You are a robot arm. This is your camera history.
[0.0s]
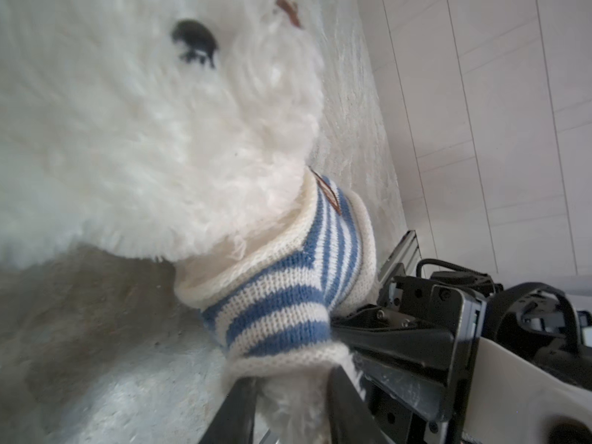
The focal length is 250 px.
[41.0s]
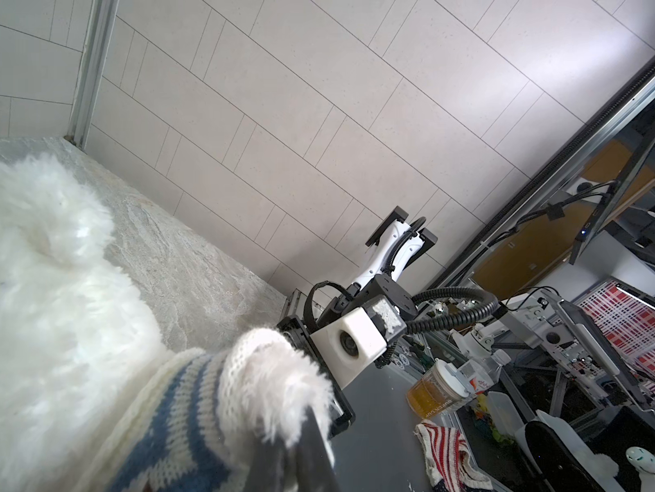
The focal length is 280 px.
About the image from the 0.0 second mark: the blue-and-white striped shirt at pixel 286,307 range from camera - 3.6 in.
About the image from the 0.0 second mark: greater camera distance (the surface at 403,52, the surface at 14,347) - The surface at 403,52.
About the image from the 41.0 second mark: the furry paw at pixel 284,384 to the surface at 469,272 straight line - 29.1 in.
